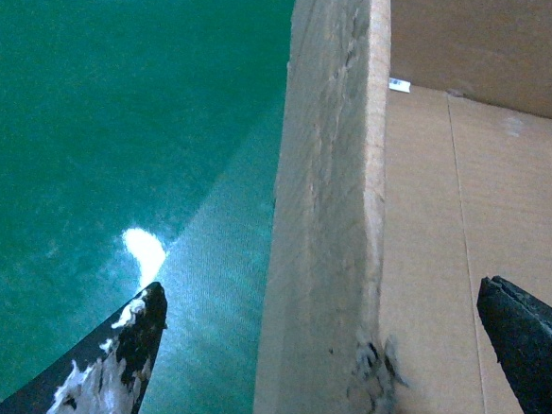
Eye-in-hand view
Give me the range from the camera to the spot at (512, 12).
I'd say 26.9 centimeters.
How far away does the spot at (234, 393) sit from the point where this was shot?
It's about 24.0 centimeters away.
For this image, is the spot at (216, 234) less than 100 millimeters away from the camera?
No
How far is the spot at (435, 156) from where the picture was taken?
Close to 32.2 centimeters.
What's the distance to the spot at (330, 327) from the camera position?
It's 8.2 centimeters away.
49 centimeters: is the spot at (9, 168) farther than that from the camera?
No
